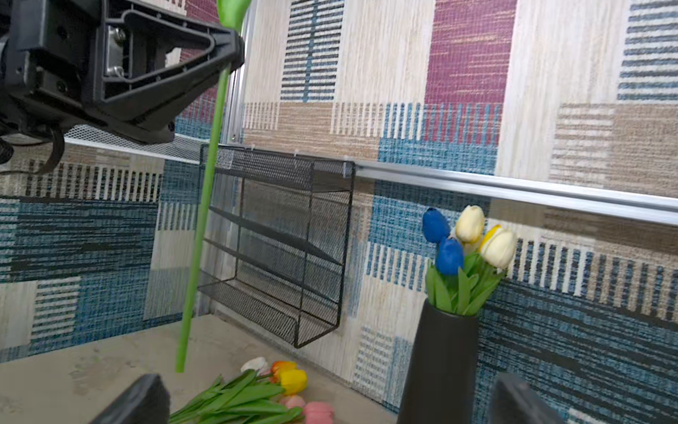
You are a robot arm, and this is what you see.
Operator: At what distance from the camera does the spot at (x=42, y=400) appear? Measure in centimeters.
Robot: 53.4 cm
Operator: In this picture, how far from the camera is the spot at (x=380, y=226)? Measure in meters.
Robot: 0.727 m
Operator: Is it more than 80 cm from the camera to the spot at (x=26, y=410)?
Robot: no
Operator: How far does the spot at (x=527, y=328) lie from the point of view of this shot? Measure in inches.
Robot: 23.0 in
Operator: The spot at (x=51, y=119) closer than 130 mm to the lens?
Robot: no
